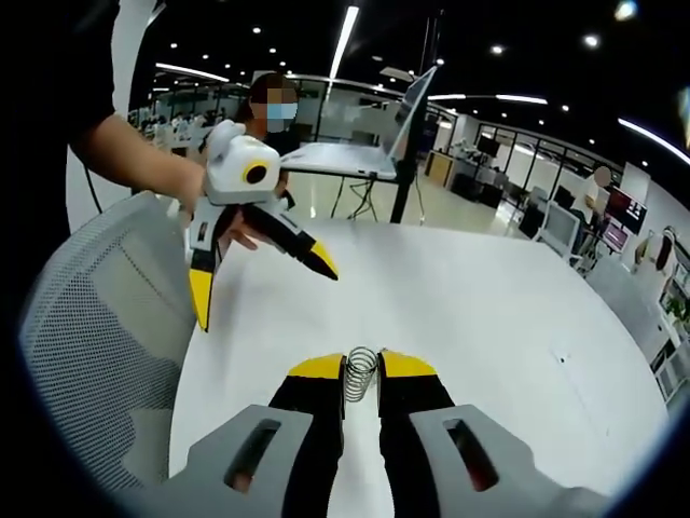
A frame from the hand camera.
Tell me which of the point at x=298, y=380 and the point at x=337, y=227 sits nearer to the lens.
=> point at x=298, y=380
is the camera less than 0.1 ft away from the point at x=382, y=389
=> no
Tell me how far into the scene the point at x=347, y=116 sits, measured from the camera. I need it in feet. Number only.
=> 15.7
Depth of the point at x=369, y=94 from the viewer in feet? Number only.
=> 15.0
Need depth of the point at x=474, y=203 from the camera. I need it in feet. Number only.
=> 14.7
how far away is the point at x=454, y=89 from the camera in this shot
I need it in feet. Number only.
=> 13.5
